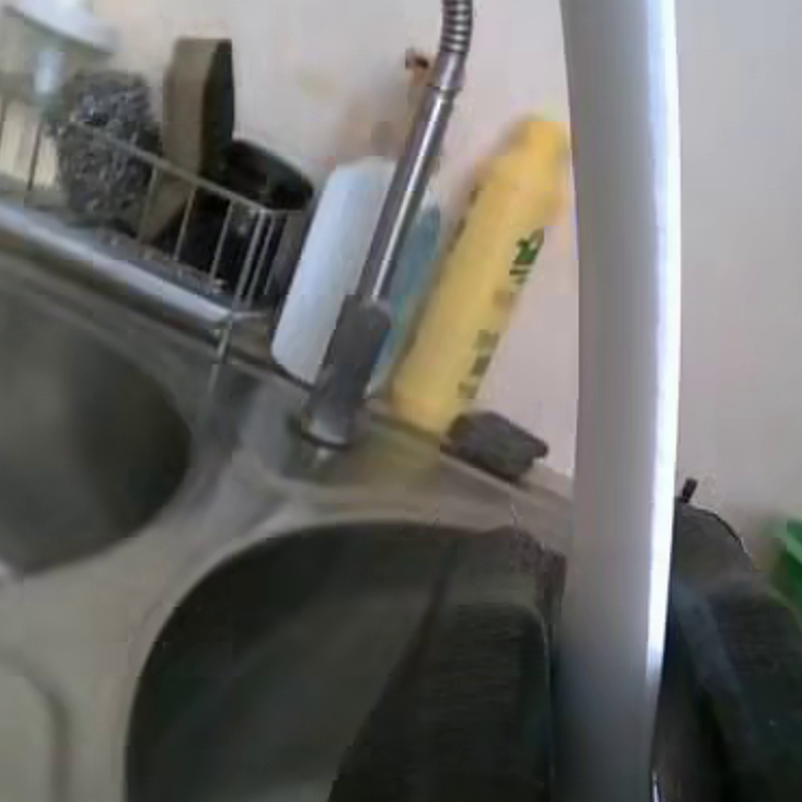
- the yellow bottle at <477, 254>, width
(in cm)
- Best guess: 4.5 cm.
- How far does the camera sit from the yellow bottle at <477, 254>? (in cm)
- Estimated at 49.4 cm.
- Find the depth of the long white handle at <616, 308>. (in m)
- 0.072 m or so.
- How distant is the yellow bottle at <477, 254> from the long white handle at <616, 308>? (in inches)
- I get 17.3 in.
